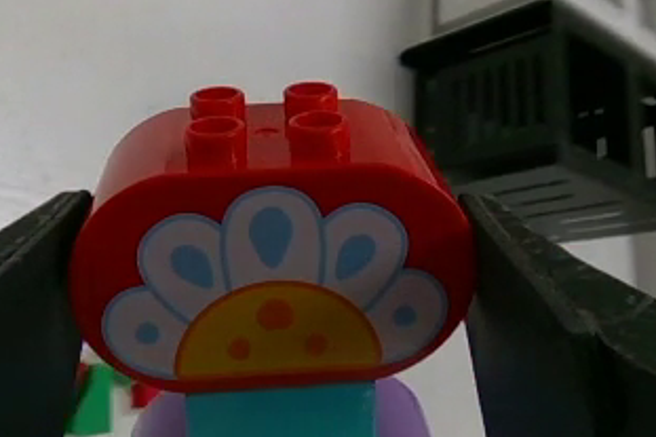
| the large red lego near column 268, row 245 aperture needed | 5.8 centimeters. |
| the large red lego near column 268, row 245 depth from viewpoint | 12.1 centimeters. |
